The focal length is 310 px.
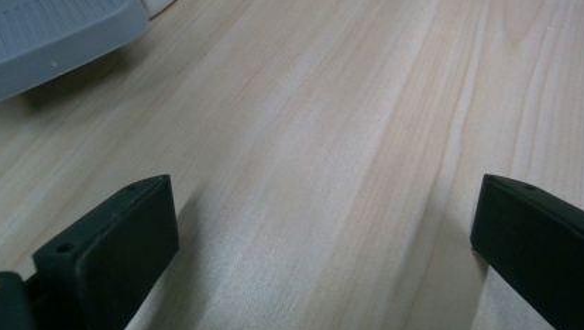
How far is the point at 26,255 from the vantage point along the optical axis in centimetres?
9.6

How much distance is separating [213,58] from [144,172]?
0.194ft

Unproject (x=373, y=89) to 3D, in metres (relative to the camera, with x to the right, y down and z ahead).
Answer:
(0.034, -0.032, 0.129)

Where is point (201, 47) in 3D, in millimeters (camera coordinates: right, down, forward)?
(-41, -53, 139)

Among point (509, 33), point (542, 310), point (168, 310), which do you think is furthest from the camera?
point (509, 33)

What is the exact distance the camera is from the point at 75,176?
0.11 metres

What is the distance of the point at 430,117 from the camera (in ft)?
0.40

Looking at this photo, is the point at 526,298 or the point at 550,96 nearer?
the point at 526,298

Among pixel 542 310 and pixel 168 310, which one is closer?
pixel 542 310

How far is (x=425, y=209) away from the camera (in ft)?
0.34

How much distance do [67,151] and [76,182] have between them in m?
0.01

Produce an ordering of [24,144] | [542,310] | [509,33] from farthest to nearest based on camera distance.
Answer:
[509,33] > [24,144] > [542,310]

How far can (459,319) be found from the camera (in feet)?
0.29

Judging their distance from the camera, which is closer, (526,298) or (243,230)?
(526,298)

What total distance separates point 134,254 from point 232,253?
0.04 meters

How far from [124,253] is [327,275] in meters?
0.06

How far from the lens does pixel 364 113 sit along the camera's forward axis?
4.83 inches

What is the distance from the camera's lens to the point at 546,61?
13.6 centimetres

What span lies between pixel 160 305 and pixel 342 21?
13.9 cm

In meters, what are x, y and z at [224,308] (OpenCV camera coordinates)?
(-0.020, 0.042, 0.090)

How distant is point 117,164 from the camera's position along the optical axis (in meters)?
0.11

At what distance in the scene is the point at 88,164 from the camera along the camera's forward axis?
0.11 meters

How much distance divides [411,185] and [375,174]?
0.042 feet
